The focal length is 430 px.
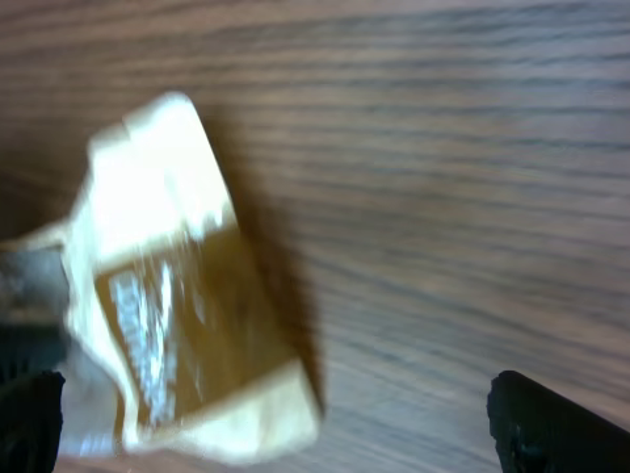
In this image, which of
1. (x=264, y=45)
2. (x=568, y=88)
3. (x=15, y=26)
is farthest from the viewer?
(x=15, y=26)

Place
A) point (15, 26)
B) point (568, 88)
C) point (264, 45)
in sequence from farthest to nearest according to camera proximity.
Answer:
1. point (15, 26)
2. point (264, 45)
3. point (568, 88)

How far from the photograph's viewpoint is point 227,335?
172mm

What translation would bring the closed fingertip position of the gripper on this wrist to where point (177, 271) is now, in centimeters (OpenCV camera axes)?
(-4.9, -2.0, 7.3)

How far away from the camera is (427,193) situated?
160mm

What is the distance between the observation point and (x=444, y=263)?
0.165 meters

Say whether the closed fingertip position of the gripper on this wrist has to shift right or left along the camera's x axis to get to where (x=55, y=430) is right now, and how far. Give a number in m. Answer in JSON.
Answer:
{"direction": "left", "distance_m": 0.050}

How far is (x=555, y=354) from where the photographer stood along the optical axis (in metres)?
0.162

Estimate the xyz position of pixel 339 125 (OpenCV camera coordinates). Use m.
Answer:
(0.009, -0.042, 0.163)

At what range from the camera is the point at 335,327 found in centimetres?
18.4

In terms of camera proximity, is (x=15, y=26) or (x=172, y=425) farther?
(x=15, y=26)

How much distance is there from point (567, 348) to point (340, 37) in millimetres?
140

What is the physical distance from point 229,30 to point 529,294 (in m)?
0.152

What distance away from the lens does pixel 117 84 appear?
185mm

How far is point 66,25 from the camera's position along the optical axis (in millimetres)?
185

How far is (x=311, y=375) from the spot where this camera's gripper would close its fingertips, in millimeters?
103

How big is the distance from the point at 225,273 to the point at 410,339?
0.263 ft

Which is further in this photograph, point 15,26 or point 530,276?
point 15,26

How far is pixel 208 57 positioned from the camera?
17.0cm

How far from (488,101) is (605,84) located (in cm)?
3.3

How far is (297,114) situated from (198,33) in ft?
0.175

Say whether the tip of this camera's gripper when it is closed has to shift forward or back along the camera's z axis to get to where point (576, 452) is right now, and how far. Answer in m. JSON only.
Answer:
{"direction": "back", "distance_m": 0.023}

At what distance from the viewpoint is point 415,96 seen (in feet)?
0.503

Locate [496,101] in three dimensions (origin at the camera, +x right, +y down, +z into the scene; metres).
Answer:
(0.061, -0.045, 0.147)

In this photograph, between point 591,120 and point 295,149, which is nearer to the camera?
point 591,120

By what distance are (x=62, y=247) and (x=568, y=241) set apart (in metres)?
0.220

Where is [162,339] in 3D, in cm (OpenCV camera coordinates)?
(-6.2, 4.1, 16.7)
